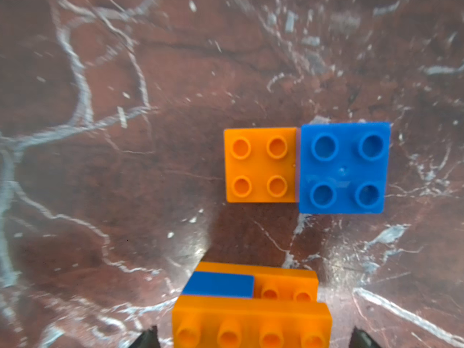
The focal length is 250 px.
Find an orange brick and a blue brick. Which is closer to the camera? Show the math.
Orange brick: at (259, 150), depth ~ 11.0 cm
Blue brick: at (341, 151), depth ~ 8.9 cm
Comparison: 8.9 < 11.0
Closer to the camera: blue brick
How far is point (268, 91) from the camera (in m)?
0.115
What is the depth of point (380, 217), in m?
0.123
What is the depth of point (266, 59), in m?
0.112
